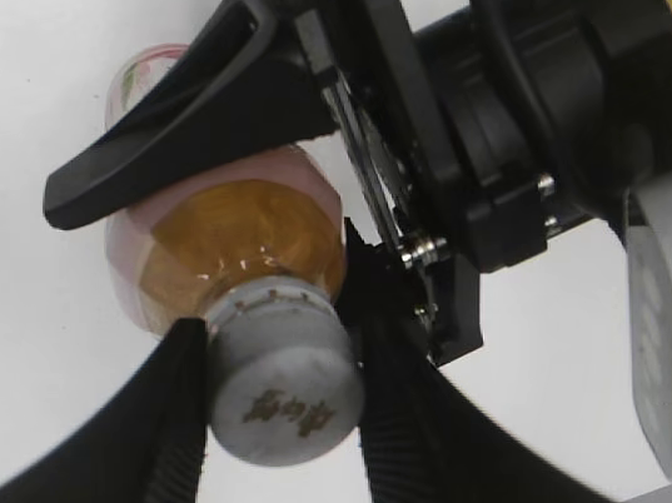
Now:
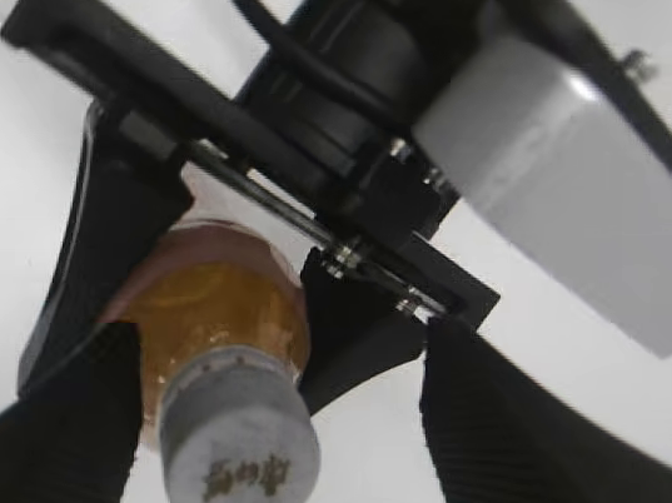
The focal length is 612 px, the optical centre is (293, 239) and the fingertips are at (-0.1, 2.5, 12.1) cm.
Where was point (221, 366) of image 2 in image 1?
[287, 296]
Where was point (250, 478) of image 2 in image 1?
[293, 415]
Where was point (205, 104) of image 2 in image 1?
[395, 47]
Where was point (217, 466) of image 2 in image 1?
[270, 393]
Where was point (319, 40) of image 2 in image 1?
[526, 43]
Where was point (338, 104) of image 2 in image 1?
[507, 112]
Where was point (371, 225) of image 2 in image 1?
[479, 240]
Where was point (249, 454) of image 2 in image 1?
[303, 393]
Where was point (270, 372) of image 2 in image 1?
[335, 319]
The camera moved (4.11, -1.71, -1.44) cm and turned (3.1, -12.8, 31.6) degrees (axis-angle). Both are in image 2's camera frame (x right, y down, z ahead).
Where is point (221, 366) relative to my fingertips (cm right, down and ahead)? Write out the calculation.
Match in image 1: (287, 296)
Lens distortion: small
Without the rotation = (287, 296) rotated by (-3.1, 12.8, -31.6) degrees = (461, 287)
Disparity in x = 461 - 221 = 240 px
Pixels from centre = 461 - 293 = 168 px
Depth = (focal length × move right - pixels from centre × move ahead) / disparity = (612 × 4.11 - 168 × (-1.44)) / 240 = (2515.32 - (-241.92)) / 240 = 2757.24 / 240 = 11.5 cm
Right of the camera = (x - centre x) × depth / focal length = (221 - 293) × 11.5 / 612 = -1.4 cm
Down from the camera = (y - centre y) × depth / focal length = (366 - 239) × 11.5 / 612 = 2.4 cm
Offset = (right, down, depth) - fingertips = (-1.4, 2.4, 11.5) - (-0.1, 2.5, 12.1) = (-1.3, -0.1, -0.6) cm
Between the fingers? yes
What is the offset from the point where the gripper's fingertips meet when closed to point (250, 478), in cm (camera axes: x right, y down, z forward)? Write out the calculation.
Match in image 1: (293, 415)
Lens distortion: small
Without the rotation = (293, 415) rotated by (-3.1, 12.8, -31.6) degrees = (535, 392)
Disparity in x = 535 - 250 = 285 px
Pixels from centre = 535 - 293 = 242 px
Depth = (focal length × move right - pixels from centre × move ahead) / disparity = (612 × 4.11 - 242 × (-1.44)) / 285 = (2515.32 - (-348.48)) / 285 = 2863.8 / 285 = 10.0 cm
Right of the camera = (x - centre x) × depth / focal length = (250 - 293) × 10.0 / 612 = -0.7 cm
Down from the camera = (y - centre y) × depth / focal length = (478 - 239) × 10.0 / 612 = 3.9 cm
Offset = (right, down, depth) - fingertips = (-0.7, 3.9, 10.0) - (-0.1, 2.5, 12.1) = (-0.6, 1.4, -2.1) cm
Between the fingers? yes
